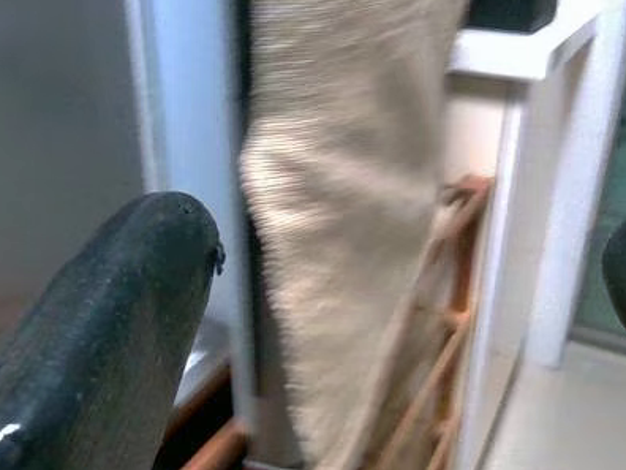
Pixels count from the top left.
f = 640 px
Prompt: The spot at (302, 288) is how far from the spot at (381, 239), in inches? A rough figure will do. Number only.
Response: 4

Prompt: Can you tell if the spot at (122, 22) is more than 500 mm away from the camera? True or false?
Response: false

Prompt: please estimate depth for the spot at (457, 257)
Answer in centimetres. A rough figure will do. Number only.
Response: 77

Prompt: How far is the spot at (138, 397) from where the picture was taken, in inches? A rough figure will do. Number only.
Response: 3

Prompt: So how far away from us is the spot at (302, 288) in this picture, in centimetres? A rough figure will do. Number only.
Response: 29

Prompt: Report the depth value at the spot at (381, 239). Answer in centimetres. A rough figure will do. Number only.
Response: 37

